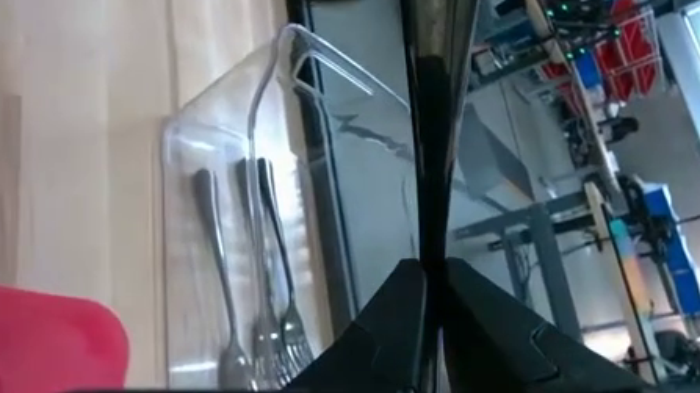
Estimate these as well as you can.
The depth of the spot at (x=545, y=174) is 5250 millimeters.
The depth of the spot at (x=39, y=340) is 202 millimeters.
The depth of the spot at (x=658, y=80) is 4822 millimeters.
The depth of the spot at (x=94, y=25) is 312 millimeters.
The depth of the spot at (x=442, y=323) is 93 millimeters.
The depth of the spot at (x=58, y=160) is 269 millimeters.
